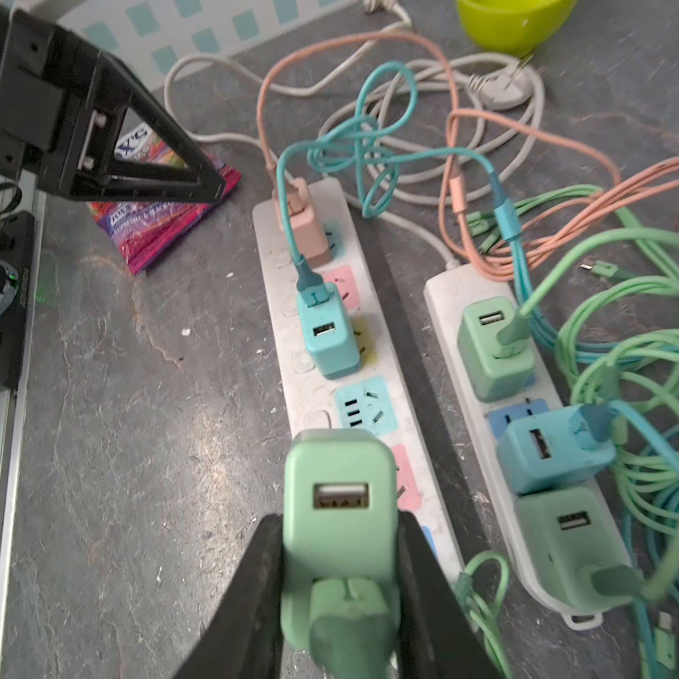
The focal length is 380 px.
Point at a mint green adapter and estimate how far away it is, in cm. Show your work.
Pixel: (338, 499)
Edge pixels: (284, 553), (395, 553)
Size in pixels = 395 − 284 = 111 px
Actual size ≈ 2.4 cm
Distance = focal length × actual size ÷ size in pixels = 380 × 2.4 ÷ 111 = 8.2 cm
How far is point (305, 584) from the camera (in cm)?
8.1
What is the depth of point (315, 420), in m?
0.242
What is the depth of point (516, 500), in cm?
20.1
